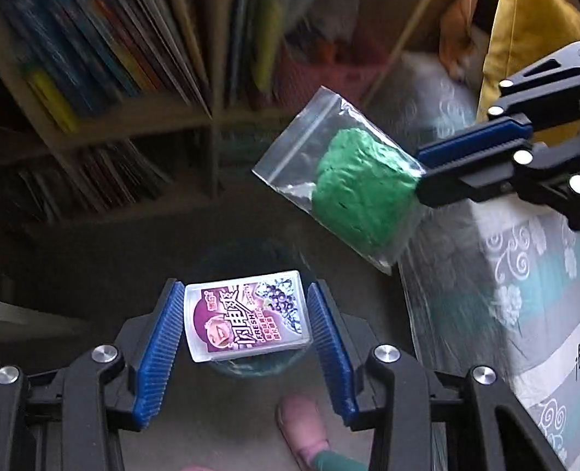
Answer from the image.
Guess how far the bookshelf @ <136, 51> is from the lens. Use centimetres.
Roughly 41.3 centimetres
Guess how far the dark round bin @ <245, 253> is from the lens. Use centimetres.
Roughly 60.9 centimetres
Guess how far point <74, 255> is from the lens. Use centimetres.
Roughly 73.8 centimetres
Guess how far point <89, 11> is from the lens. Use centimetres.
Roughly 31.0 centimetres
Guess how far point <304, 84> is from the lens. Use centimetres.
Roughly 48.9 centimetres
